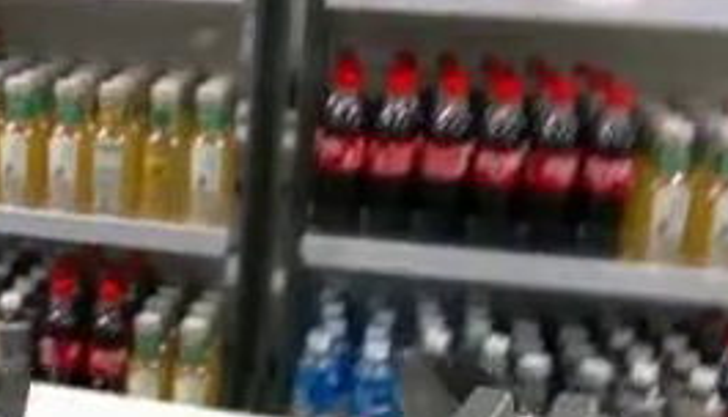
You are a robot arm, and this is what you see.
Q: farther from camera: the surface at <298, 69> than the surface at <146, 56>?
[A] Yes
[B] No
A: B
Q: Is the surface at <624, 410> in excess of 0.53 metres from the lens?
[A] No
[B] Yes
A: B
Q: If I'm looking through this camera, how far away is the surface at <506, 4>?
[A] 0.60 metres
[B] 1.23 metres
A: B
Q: Looking at this photo, what's the depth of the surface at <710, 196>?
[A] 0.86 metres
[B] 1.28 metres
A: B
Q: What's the 3D distance the surface at <298, 69> to the surface at <146, 56>?
[A] 0.15 metres
[B] 0.23 metres
[C] 0.49 metres
[D] 0.33 metres
A: C
Q: Let me know the depth of the surface at <446, 237>.
[A] 0.34 metres
[B] 2.56 metres
[C] 1.31 metres
[D] 0.67 metres
A: C
Q: Quick one: depth of the surface at <83, 179>?
[A] 1.30 metres
[B] 2.07 metres
A: A
